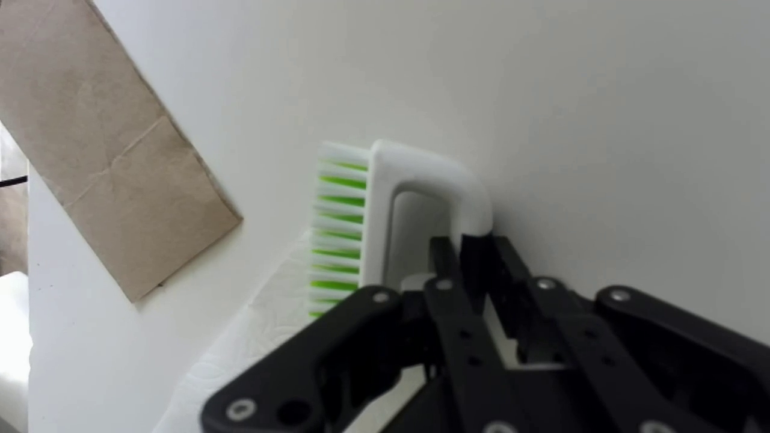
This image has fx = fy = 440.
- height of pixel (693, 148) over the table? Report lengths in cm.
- 0.0 cm
